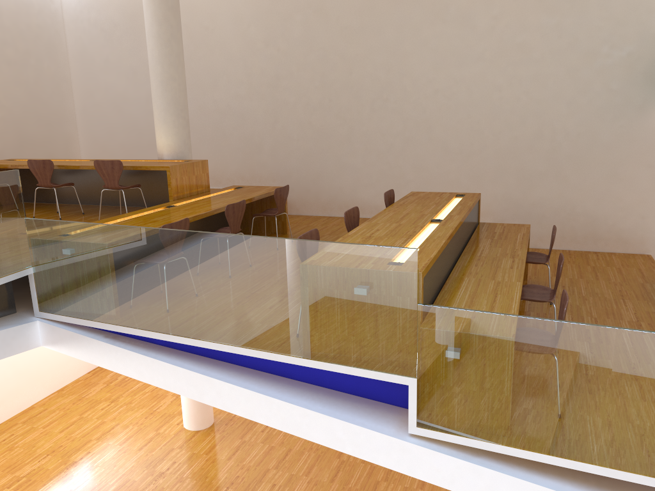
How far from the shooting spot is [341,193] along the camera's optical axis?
821cm

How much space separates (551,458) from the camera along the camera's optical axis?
3042 millimetres

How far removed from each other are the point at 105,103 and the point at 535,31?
21.7ft

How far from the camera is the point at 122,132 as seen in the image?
9324 mm

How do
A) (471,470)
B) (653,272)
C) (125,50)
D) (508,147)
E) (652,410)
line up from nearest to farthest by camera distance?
1. (652,410)
2. (471,470)
3. (653,272)
4. (508,147)
5. (125,50)

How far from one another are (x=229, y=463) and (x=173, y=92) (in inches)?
184

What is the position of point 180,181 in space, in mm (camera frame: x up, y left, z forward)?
(711, 1640, 6339)

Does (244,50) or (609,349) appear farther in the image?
(244,50)

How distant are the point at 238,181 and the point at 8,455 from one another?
4.98 m

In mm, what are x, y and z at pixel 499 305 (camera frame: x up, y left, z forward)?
(-379, -1088, 3593)

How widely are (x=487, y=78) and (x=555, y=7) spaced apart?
1.08 meters

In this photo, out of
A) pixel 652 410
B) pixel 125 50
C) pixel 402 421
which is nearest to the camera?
pixel 652 410

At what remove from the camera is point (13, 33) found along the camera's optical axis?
838cm

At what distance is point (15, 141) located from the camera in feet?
27.9

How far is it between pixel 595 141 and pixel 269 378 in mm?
5192

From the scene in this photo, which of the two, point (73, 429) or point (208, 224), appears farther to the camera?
point (73, 429)

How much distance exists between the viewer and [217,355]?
4129 mm

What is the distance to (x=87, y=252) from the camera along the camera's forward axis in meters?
4.21

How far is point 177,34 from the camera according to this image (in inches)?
269

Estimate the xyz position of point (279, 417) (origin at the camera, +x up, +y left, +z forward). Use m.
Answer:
(-1.12, 0.32, 3.71)

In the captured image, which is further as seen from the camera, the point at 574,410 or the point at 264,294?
the point at 264,294

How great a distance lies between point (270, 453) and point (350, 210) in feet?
13.2

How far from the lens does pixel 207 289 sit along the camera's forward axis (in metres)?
3.80
